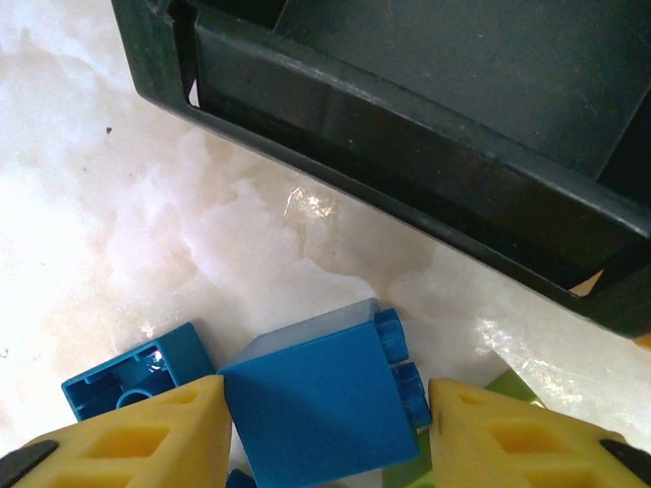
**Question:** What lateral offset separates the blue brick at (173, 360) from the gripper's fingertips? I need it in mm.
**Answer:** 41 mm left

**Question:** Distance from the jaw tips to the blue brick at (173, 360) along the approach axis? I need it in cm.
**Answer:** 1.4 cm

